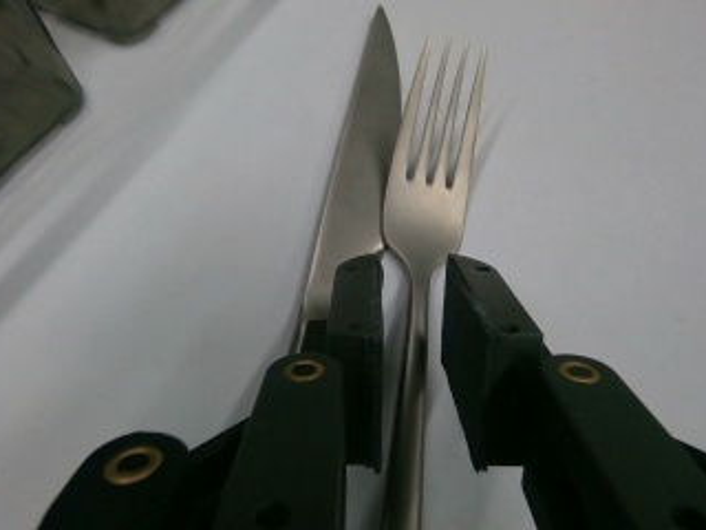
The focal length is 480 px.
(1) How far away from the viewer does the table knife sit?
Solution: 144 mm
(2) How far back from the lens is pixel (62, 173)?
Solution: 146 mm
(3) Looking at this photo, what's the depth of pixel (607, 51)?
Solution: 173 mm
(4) Looking at this photo, what's the depth of the silver fork?
Solution: 143 mm
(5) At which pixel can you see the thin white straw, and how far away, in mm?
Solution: no thin white straw in this image
